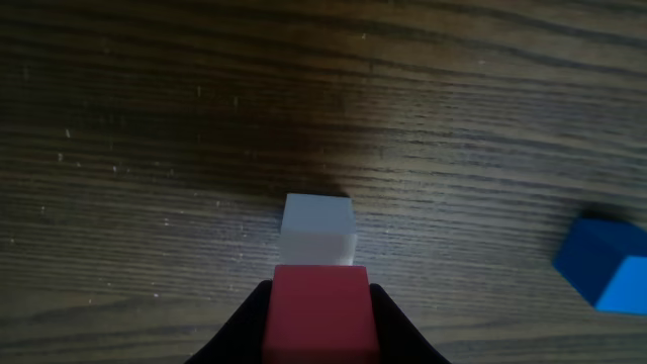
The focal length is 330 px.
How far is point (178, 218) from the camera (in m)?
0.14
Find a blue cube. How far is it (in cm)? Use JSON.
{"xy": [607, 265], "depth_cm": 12.0}
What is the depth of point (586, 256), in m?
0.13
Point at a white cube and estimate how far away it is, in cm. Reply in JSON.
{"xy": [317, 229], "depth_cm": 11.0}
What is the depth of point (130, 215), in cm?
13.8
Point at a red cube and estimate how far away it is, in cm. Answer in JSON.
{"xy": [320, 308], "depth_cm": 8.0}
